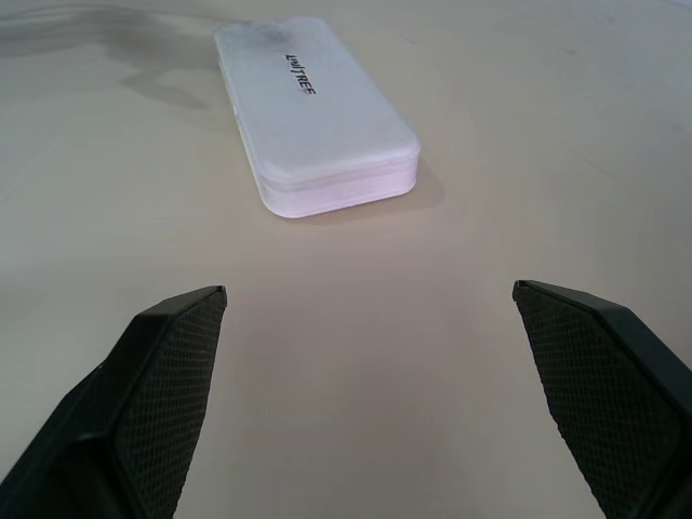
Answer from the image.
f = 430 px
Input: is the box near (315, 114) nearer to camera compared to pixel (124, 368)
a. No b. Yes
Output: a.
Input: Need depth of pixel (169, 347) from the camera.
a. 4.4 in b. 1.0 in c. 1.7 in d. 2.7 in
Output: d.
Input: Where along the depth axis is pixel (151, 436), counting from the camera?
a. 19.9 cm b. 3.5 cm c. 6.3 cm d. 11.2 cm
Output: c.
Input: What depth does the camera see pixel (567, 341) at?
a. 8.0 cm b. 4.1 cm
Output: a.
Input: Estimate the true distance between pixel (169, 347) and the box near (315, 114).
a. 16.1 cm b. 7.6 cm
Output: a.
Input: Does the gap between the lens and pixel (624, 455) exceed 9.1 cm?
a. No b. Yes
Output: a.
